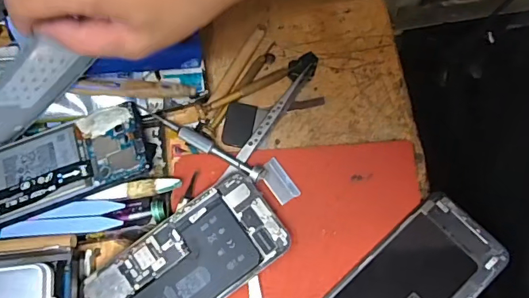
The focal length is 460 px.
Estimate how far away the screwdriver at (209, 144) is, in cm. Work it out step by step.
Edges: (137, 106), (264, 174)
True span across the line of sight ~ 12.3 cm
Span in the image = sqrt((264 - 137)**2 + (174 - 106)**2) = 144 px
Depth = focal length * true span / span in the image = 460 * 12.3 / 144 = 39.3 cm
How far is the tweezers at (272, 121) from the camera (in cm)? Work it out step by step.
Edges: (313, 63), (227, 174)
True span across the line of sight ~ 12.4 cm
Span in the image = sqrt((313 - 227)**2 + (174 - 63)**2) = 140 px
Depth = focal length * true span / span in the image = 460 * 12.4 / 140 = 40.7 cm
